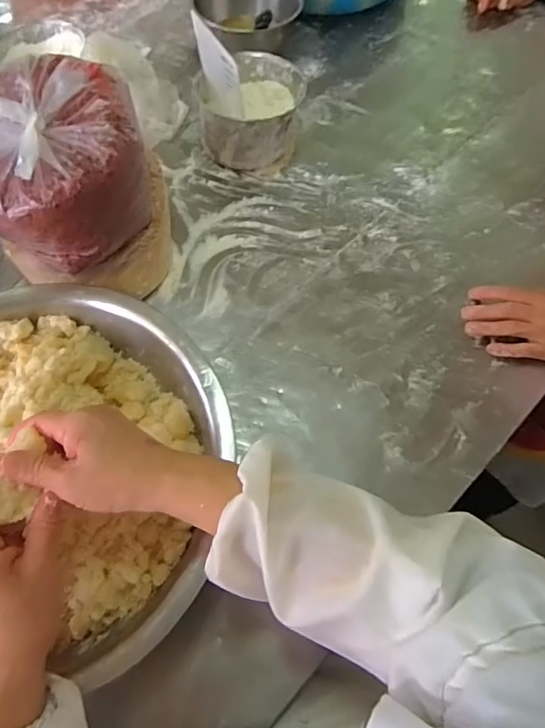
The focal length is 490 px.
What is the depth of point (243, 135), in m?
0.667
